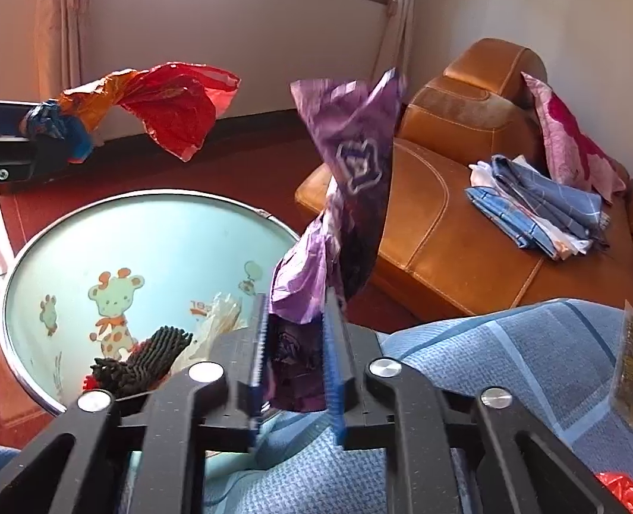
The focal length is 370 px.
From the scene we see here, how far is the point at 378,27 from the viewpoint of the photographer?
213.9 centimetres

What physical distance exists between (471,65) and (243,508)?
1.501m

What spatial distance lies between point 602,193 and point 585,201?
706 mm

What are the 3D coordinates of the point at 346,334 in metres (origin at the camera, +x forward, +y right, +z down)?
(0.098, 0.008, 0.021)

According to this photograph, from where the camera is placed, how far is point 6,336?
14.5 centimetres

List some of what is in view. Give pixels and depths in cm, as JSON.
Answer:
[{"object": "pale green cartoon basin", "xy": [17, 271], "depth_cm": 18.4}, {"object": "blue checked cloth", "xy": [474, 355], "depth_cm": 20.3}, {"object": "purple wrapper", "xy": [349, 152], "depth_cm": 13.7}]

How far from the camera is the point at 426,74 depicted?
94.76 inches

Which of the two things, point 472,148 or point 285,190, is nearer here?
point 472,148

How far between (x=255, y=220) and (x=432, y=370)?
0.179m

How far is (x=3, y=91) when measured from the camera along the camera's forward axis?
844 mm

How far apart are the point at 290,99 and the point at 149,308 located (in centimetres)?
191.6

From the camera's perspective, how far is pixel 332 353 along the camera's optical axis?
0.090 m

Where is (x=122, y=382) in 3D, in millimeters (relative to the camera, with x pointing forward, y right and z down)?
(257, -155, 108)

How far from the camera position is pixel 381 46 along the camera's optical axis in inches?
88.97

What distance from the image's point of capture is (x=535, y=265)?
727 millimetres

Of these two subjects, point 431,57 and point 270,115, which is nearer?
point 270,115

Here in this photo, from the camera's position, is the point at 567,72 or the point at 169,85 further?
the point at 567,72

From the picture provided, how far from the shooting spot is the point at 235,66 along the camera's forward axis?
1582 mm
